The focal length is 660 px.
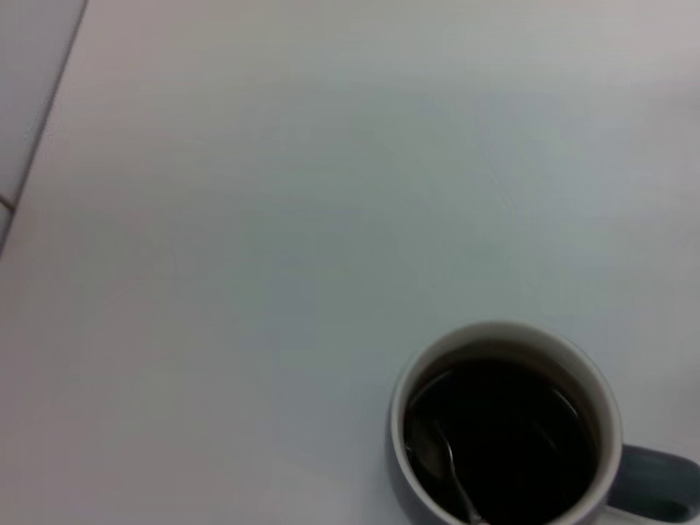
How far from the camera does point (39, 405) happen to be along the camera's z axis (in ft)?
1.186

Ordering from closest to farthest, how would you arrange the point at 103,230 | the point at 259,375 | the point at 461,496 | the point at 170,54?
the point at 461,496 → the point at 259,375 → the point at 103,230 → the point at 170,54

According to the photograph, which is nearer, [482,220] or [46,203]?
[482,220]

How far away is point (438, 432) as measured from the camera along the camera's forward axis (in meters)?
0.310

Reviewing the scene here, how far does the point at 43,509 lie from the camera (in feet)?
1.107

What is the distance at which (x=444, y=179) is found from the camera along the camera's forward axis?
382mm

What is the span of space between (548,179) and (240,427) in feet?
0.700

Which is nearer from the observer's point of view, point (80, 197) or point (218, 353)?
point (218, 353)

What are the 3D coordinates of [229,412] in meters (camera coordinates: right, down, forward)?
(-0.058, 0.076, 0.344)

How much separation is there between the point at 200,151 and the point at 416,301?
17.0cm

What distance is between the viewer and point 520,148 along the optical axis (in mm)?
383

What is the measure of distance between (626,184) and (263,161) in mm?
208

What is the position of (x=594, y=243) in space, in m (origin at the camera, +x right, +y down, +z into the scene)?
(0.132, -0.012, 0.352)

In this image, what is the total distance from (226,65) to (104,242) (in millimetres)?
144

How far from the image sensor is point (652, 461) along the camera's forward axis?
0.948 feet

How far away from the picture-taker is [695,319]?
32.7 centimetres

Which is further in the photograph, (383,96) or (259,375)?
(383,96)

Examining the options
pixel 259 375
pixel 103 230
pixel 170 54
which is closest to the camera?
pixel 259 375

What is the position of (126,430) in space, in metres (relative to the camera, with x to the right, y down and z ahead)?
(-0.112, 0.086, 0.348)

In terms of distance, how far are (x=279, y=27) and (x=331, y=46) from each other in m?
0.042

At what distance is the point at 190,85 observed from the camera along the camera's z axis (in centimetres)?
44.2

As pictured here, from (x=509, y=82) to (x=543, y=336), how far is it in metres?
0.176

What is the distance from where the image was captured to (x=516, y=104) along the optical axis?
1.300 feet
